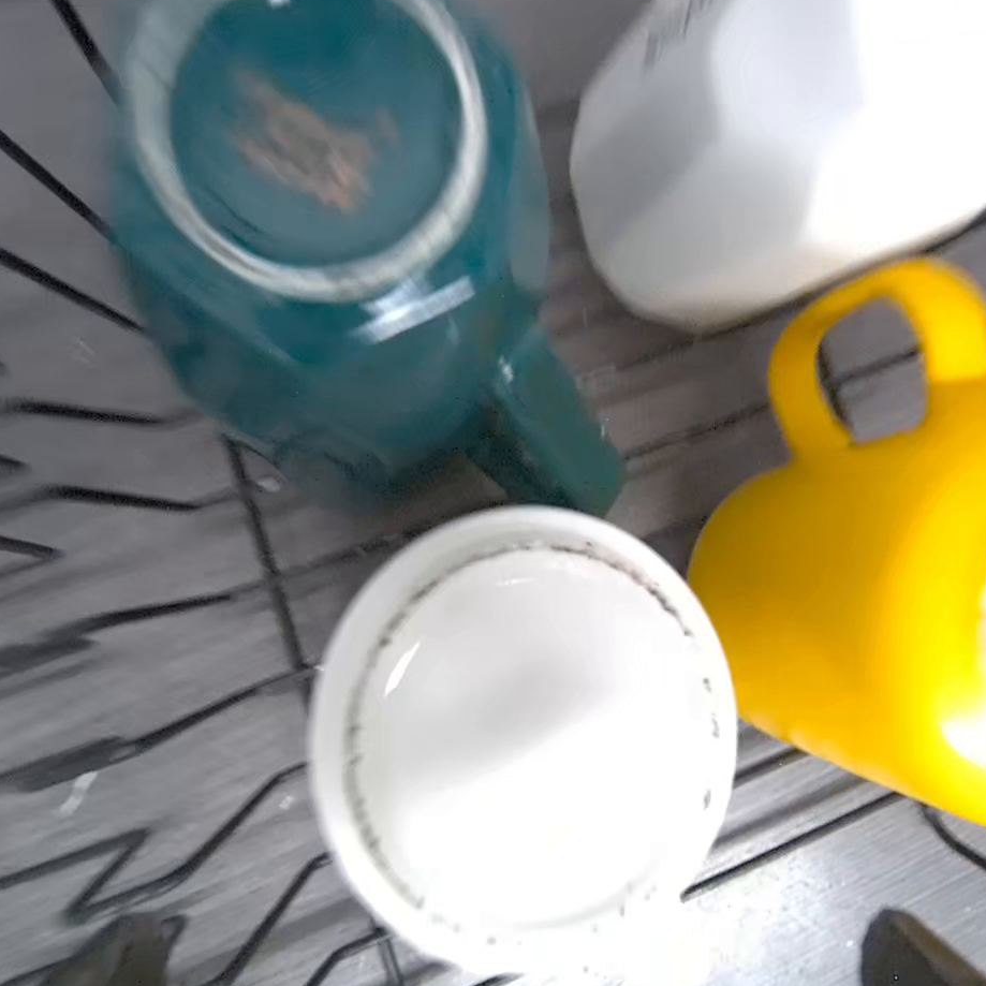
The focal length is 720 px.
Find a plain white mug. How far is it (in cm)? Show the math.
Location: (519, 724)
Opposite edges: (308, 716), (735, 770)
Apparent size = √((735 - 308)² + (770 - 716)²) = 430 px
Physical size ≈ 8.3 cm
Distance from the camera = focal length × physical size / apparent size = 720 × 8.3 / 430 = 13.9 cm
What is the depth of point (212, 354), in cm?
11.1
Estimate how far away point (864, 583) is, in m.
0.142
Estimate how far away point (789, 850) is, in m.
0.253
